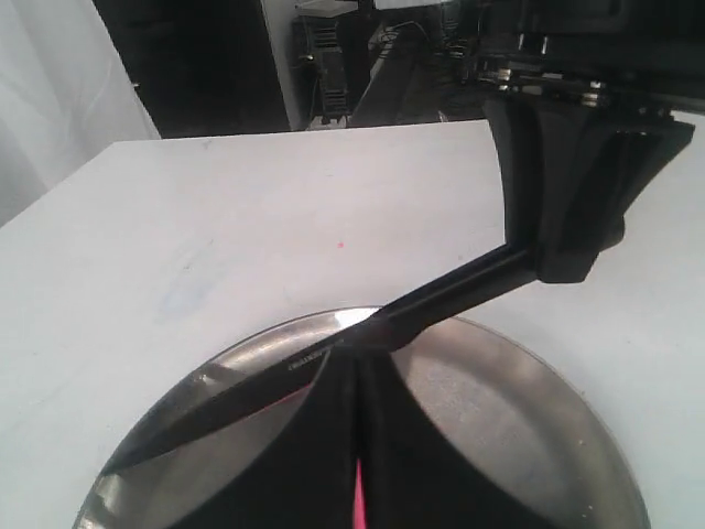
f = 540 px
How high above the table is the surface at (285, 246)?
Approximately 0.000 meters
